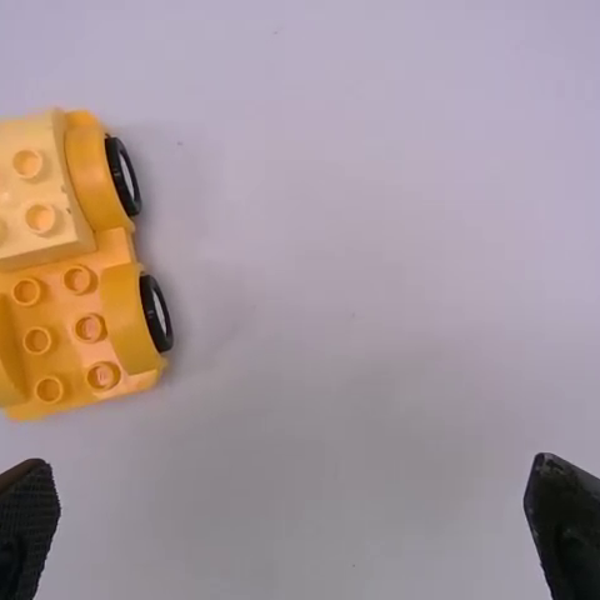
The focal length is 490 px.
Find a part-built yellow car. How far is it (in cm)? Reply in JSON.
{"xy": [59, 331], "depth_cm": 15.5}
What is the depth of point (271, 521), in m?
0.18
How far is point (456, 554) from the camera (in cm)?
18.3
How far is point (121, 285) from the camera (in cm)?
15.0
